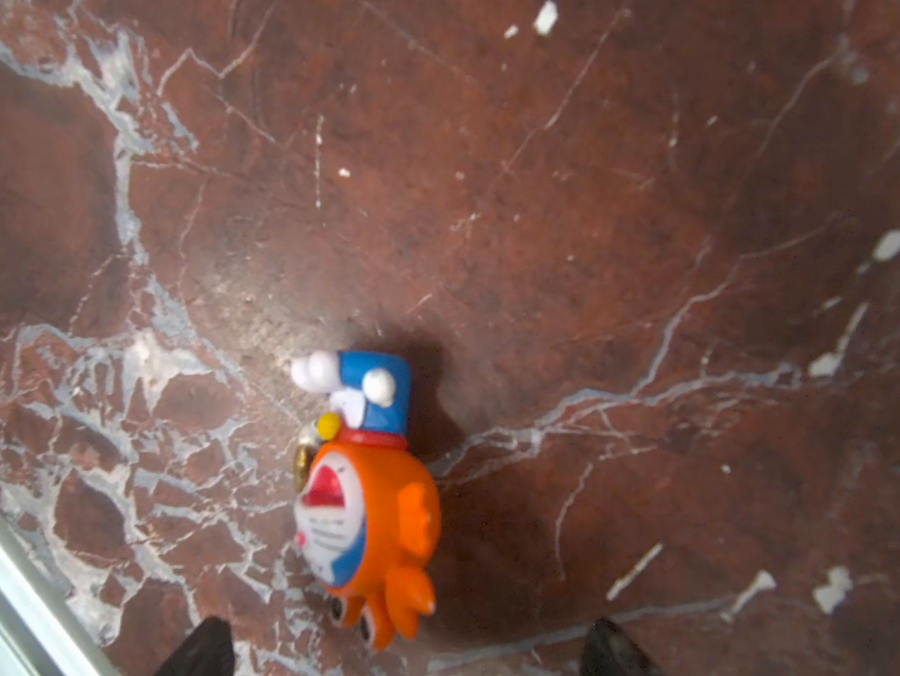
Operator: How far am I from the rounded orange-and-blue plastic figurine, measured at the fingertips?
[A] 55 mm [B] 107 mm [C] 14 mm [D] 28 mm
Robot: D
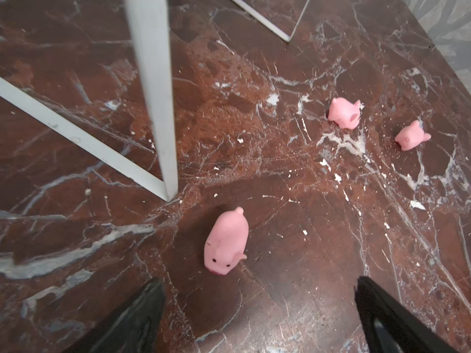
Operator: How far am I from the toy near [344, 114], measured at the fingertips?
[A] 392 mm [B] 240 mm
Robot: B
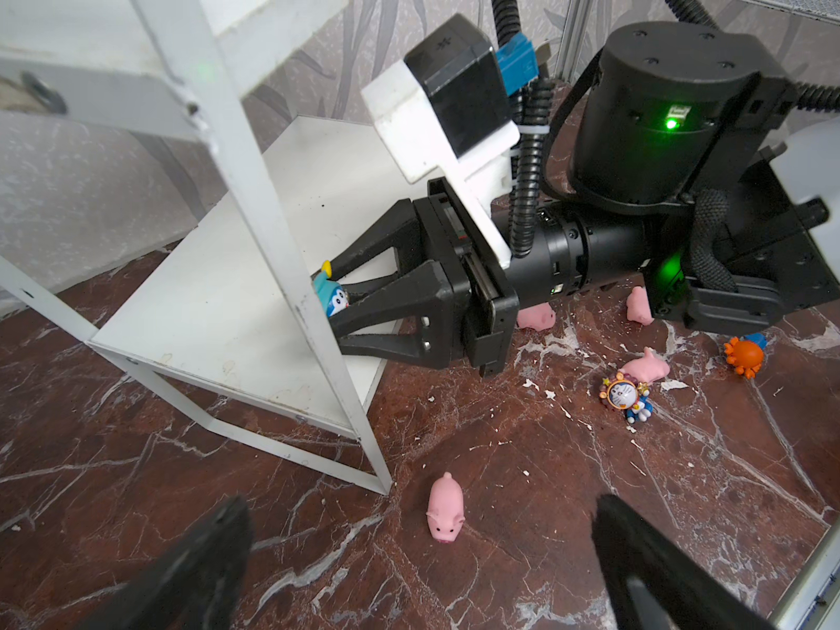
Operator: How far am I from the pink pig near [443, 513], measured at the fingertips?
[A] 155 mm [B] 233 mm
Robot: B
